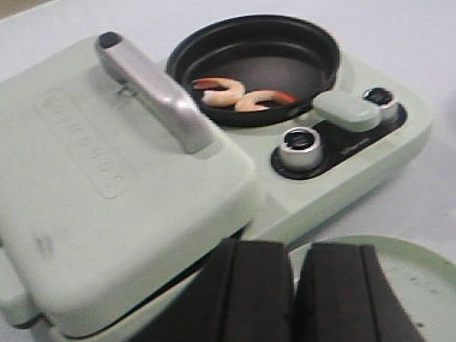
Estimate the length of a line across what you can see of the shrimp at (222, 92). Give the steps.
Real size ≈ 3.8 cm
Endpoints: (203, 92), (244, 92)
Size in pixels = 244 - 203 = 41 px
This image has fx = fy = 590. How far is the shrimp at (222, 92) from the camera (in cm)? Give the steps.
Distance = focal length × real size / size in pixels = 590 × 3.8 / 41 = 54.7 cm
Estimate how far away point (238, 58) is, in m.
0.607
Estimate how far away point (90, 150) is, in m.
0.430
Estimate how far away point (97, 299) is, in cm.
35.7
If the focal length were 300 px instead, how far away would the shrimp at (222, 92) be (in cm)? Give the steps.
Distance = focal length × real size / size in pixels = 300 × 3.8 / 41 = 27.8 cm
